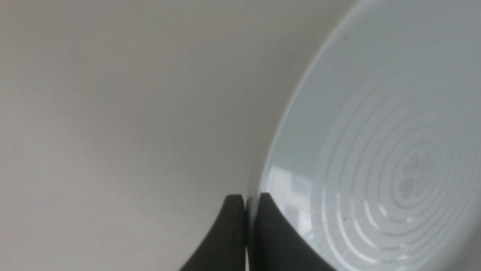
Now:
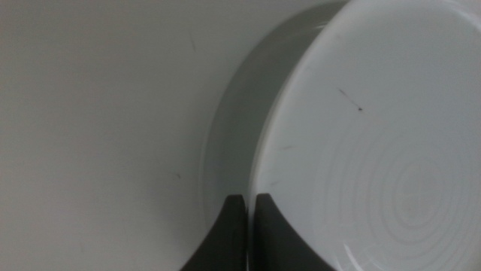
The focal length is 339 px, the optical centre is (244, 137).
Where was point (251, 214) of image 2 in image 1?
on the gripper
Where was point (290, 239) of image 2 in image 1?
on the gripper
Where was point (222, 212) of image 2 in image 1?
on the gripper
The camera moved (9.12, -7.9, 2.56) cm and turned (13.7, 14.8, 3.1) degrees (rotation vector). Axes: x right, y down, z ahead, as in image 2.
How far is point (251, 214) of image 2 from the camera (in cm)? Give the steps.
Same point in image 1: it moves with the camera, so can't triangulate
Estimated depth ≈ 11.0 cm
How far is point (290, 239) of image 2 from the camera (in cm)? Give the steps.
Same point in image 1: it moves with the camera, so can't triangulate
Estimated depth ≈ 8.6 cm
